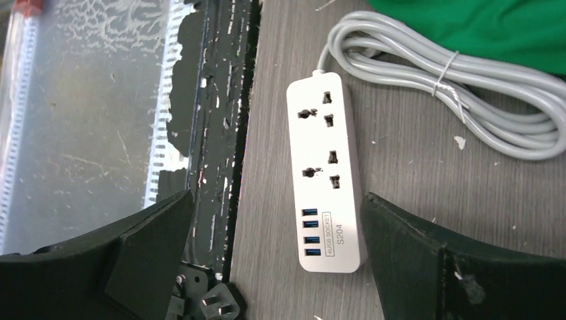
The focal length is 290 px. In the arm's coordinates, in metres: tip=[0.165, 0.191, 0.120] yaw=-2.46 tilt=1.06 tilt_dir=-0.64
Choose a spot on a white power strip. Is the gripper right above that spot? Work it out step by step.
White power strip: at (327, 187)
Spot straight below the gripper: (319, 199)
Error right in the picture ≈ 0.006 m
Error up in the picture ≈ 0.011 m
Picture right, in the arm's axes = (cos(yaw), sin(yaw)) = (cos(-2.46), sin(-2.46)) = (-0.777, -0.630)
Picture up, in the arm's axes = (-sin(yaw), cos(yaw)) = (0.630, -0.777)
Move = error right * picture right + error up * picture up = 0.006 * (-0.777, -0.630) + 0.011 * (0.630, -0.777) = (0.002, -0.012) m
New position = tip + move = (0.165, 0.191) + (0.002, -0.012) = (0.167, 0.179) m
Distance to move = sqrt(0.002^2 + (-0.012)^2) = 0.012 m
Lined up (within 0.02 m)? 0.012 < 0.02, so yes
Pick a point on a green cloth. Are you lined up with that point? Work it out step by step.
Green cloth: at (504, 30)
Spot straight below the gripper: (319, 199)
Error right in the picture ≈ 0.127 m
Error up in the picture ≈ 0.108 m
Picture right, in the arm's axes = (cos(yaw), sin(yaw)) = (cos(-2.46), sin(-2.46)) = (-0.777, -0.630)
Picture up, in the arm's axes = (-sin(yaw), cos(yaw)) = (0.630, -0.777)
Move = error right * picture right + error up * picture up = 0.127 * (-0.777, -0.630) + 0.108 * (0.630, -0.777) = (-0.031, -0.164) m
New position = tip + move = (0.165, 0.191) + (-0.031, -0.164) = (0.134, 0.027) m
Distance to move = sqrt((-0.031)^2 + (-0.164)^2) = 0.167 m
Lined up (within 0.02 m)? 0.167 >= 0.02, so no
